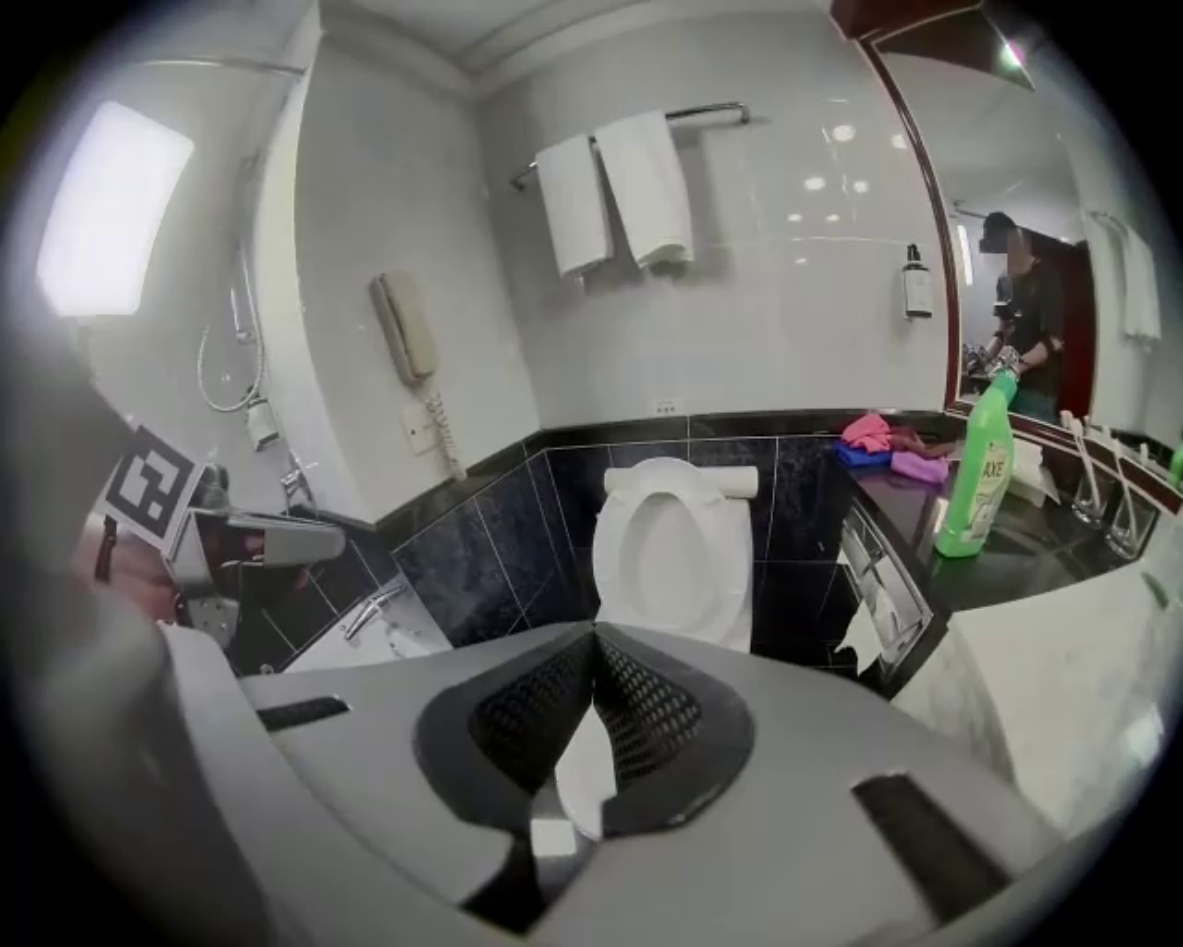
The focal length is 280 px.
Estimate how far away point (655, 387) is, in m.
0.706
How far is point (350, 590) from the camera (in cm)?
89.4
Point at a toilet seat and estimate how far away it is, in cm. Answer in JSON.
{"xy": [725, 533], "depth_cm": 52.8}
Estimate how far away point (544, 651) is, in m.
0.077
